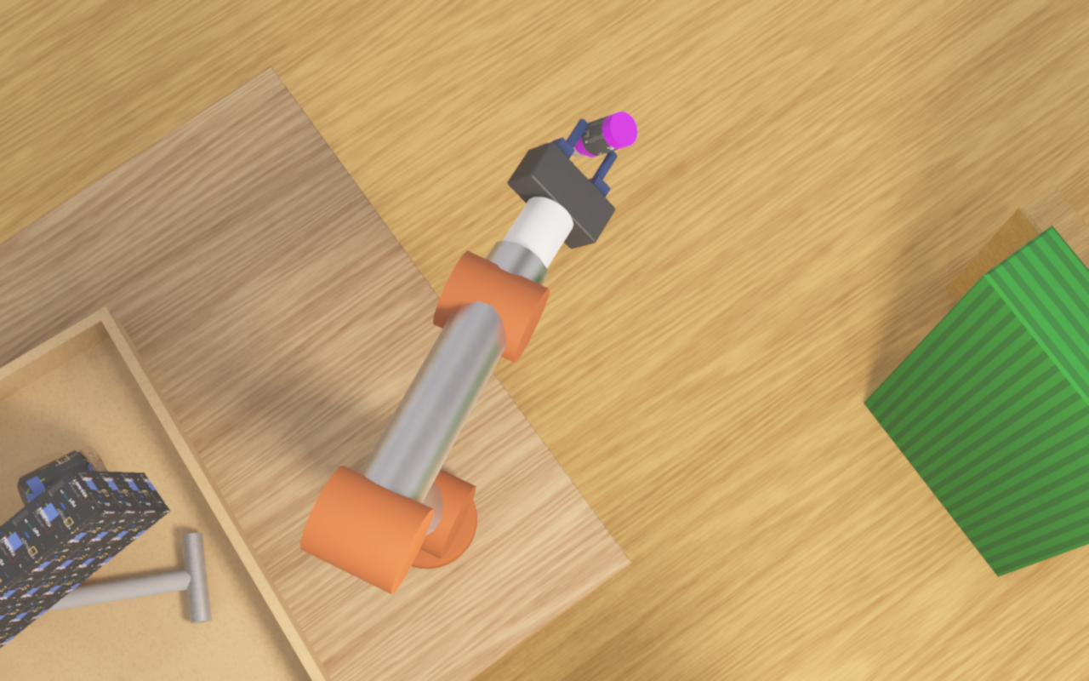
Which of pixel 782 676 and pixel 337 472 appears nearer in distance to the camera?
pixel 337 472

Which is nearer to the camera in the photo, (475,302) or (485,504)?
(475,302)

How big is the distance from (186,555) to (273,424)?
0.200m

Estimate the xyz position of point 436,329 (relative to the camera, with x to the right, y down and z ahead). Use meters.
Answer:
(-0.141, -0.014, 2.239)

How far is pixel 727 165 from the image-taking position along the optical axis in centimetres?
293.1

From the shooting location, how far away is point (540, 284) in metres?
1.953

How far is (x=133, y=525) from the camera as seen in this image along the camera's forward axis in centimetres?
201.9

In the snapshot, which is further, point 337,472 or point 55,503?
point 55,503

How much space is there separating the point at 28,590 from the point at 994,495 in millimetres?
1377

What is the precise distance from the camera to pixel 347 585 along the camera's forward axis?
2164mm

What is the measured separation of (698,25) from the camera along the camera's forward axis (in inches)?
117.68

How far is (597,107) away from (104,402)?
3.619 ft

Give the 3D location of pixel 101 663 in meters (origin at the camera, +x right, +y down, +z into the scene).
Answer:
(-0.553, 0.403, 2.140)

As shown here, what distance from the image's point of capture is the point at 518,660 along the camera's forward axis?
2742 millimetres

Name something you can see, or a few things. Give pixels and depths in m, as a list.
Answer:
- bottle (607, 135): 2.055 m

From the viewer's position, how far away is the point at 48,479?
6.832ft

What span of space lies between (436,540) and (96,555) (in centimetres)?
40.7

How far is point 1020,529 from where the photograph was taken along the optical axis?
2.516 meters
